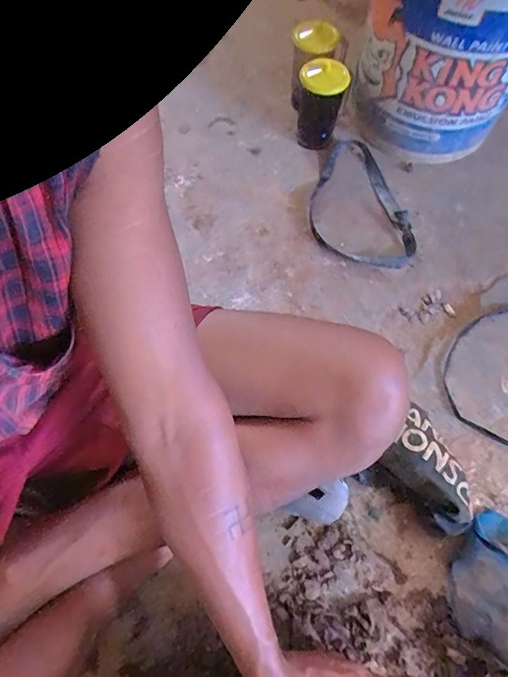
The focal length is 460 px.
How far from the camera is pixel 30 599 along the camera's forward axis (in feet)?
1.387

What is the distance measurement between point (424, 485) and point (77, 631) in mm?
393

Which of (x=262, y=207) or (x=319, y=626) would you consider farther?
(x=262, y=207)

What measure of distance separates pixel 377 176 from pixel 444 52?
0.695 ft

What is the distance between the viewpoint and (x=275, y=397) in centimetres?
41.2

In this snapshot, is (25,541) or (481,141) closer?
(25,541)

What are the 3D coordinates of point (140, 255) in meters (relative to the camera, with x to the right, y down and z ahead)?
(-0.071, -0.052, 0.284)

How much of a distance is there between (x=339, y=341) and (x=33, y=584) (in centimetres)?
36.3

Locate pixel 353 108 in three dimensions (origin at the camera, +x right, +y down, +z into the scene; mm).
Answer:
(192, -446, 883)

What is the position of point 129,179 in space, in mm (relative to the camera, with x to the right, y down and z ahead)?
(-71, -91, 260)

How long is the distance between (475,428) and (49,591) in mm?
542

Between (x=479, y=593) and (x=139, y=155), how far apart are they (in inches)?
21.35

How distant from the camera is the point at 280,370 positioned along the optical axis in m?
0.418

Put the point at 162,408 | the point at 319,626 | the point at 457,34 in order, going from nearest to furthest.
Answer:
1. the point at 162,408
2. the point at 319,626
3. the point at 457,34

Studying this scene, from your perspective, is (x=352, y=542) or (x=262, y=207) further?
(x=262, y=207)

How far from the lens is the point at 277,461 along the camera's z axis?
1.338ft

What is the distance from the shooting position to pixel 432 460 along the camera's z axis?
545 mm

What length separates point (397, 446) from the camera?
555 mm

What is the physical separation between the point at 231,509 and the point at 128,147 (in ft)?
0.887

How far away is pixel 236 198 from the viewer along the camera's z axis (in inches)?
31.47

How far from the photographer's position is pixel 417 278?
73.2 centimetres

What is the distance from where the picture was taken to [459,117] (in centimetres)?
79.4

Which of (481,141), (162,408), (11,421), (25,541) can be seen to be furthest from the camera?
(481,141)
